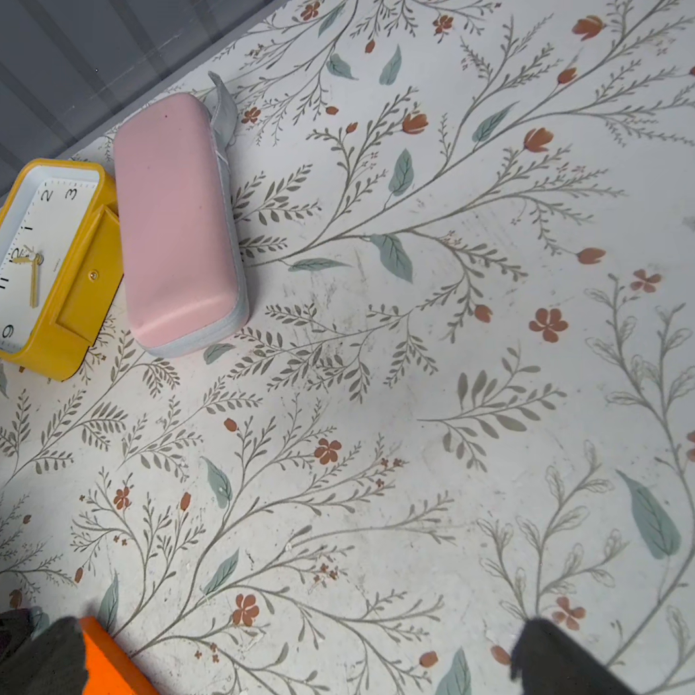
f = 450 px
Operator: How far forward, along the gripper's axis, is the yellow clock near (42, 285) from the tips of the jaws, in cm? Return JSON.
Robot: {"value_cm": 25.5}
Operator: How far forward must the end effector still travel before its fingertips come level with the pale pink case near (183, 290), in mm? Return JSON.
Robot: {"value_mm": 192}
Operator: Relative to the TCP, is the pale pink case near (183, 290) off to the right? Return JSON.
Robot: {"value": false}
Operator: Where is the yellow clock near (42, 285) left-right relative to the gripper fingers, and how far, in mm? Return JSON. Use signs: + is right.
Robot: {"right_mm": -194}
